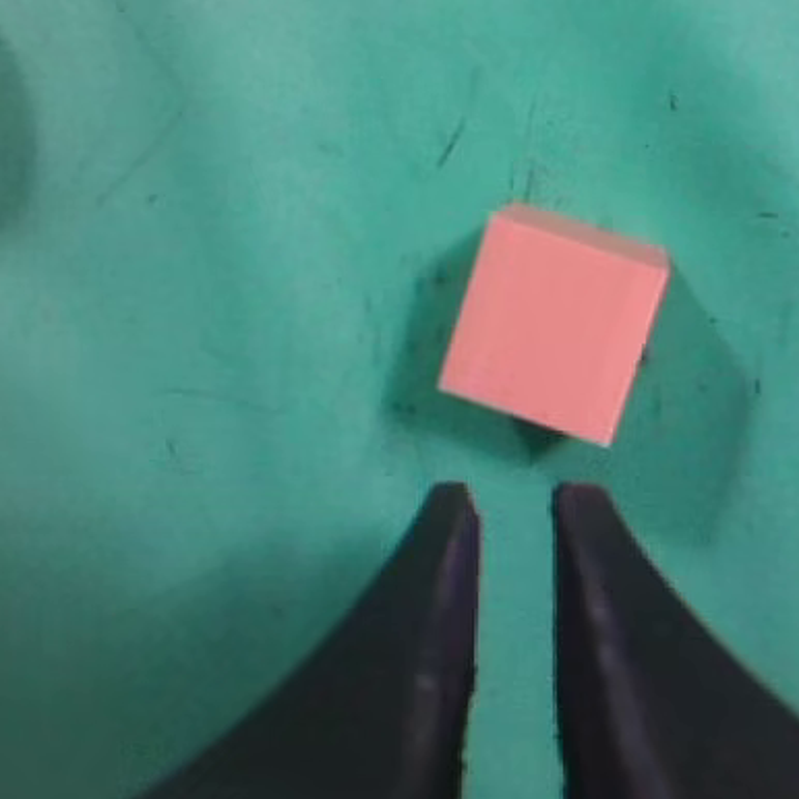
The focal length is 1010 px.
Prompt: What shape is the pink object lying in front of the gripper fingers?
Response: The pink object is shaped like a cube.

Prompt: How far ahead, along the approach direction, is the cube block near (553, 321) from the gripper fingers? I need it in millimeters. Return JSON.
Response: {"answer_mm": 45}

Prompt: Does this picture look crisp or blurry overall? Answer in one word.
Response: Blurry

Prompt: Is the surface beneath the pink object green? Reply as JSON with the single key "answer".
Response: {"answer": "yes"}

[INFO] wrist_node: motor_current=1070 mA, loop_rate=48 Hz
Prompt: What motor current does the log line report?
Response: 1070 mA

